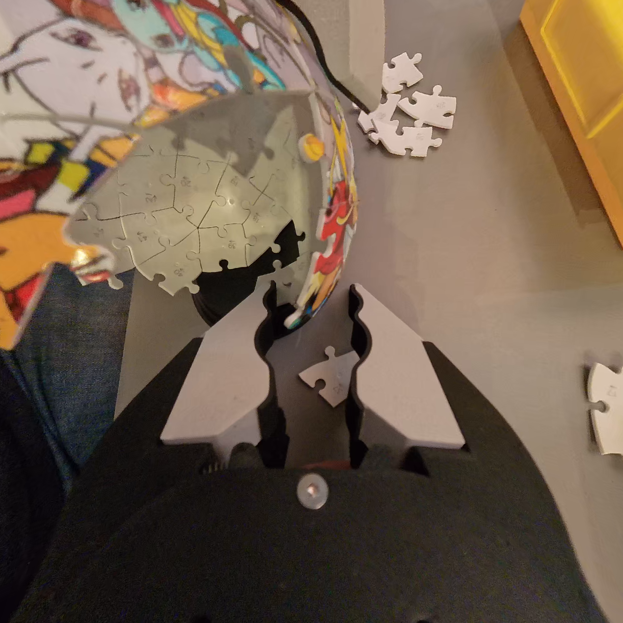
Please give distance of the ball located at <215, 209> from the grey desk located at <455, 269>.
~0.139 m

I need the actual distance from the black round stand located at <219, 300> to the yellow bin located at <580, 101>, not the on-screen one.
About 0.217 m, straight-line.

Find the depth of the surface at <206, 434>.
Estimated at 0.063 m.

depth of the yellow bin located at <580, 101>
The depth is 0.132 m.

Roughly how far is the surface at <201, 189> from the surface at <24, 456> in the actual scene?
0.195 m or so.

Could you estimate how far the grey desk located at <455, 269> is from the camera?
About 0.151 m from the camera.

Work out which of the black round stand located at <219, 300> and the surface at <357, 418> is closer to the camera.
That's the surface at <357, 418>.

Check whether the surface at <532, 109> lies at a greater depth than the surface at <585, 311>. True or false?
true

